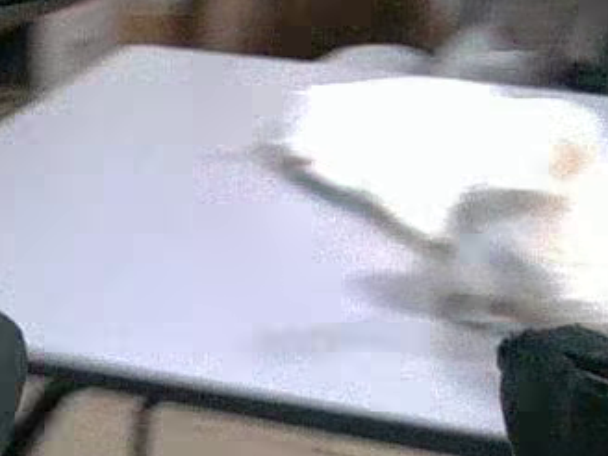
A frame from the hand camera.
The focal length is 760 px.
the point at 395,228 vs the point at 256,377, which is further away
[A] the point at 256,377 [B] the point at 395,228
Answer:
[B] the point at 395,228
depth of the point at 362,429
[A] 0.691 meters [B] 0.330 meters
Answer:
[B] 0.330 meters
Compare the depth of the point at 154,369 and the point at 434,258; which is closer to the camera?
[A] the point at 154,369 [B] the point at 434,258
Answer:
[A] the point at 154,369
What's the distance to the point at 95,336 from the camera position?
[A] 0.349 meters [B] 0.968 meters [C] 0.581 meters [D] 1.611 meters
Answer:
[A] 0.349 meters
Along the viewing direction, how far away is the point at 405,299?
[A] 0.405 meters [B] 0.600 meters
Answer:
[A] 0.405 meters
